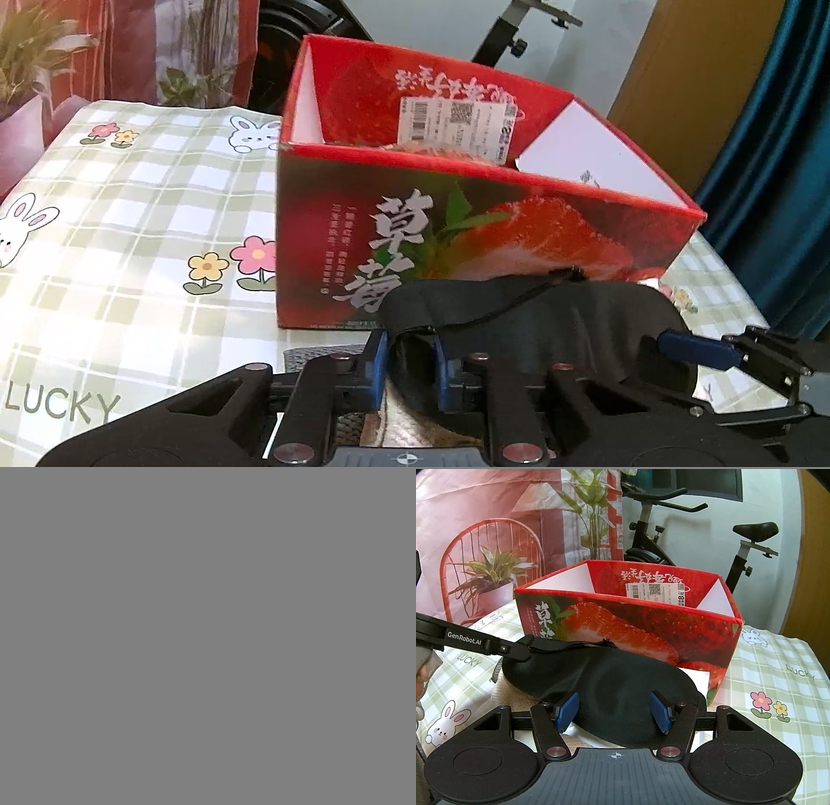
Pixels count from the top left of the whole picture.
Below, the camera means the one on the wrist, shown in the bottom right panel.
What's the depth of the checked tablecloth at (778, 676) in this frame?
10.2 inches
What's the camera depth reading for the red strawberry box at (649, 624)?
7.9 inches
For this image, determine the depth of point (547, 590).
9.2 inches
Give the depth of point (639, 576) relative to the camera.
15.5 inches
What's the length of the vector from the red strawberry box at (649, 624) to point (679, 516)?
49.0 inches
